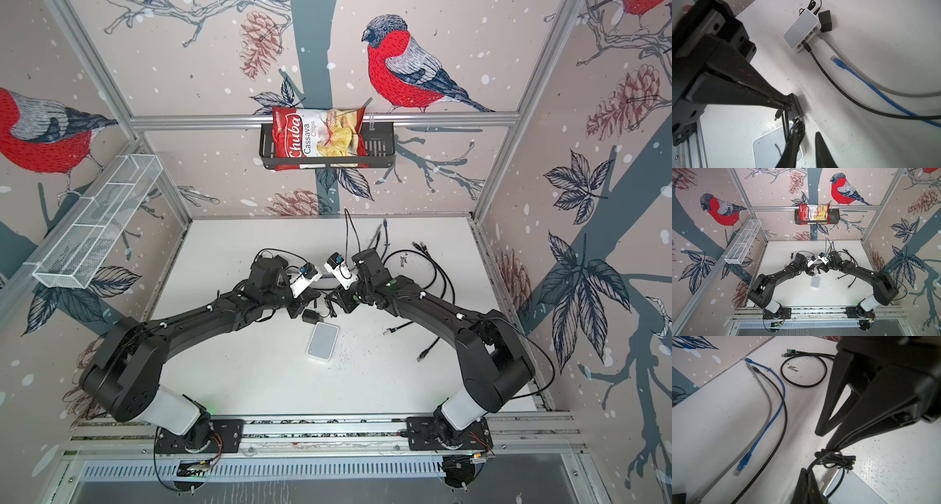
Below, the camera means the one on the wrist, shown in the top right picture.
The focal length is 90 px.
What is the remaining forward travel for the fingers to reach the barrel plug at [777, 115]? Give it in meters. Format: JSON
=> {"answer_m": 0.041}
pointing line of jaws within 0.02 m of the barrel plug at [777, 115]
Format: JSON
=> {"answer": false}
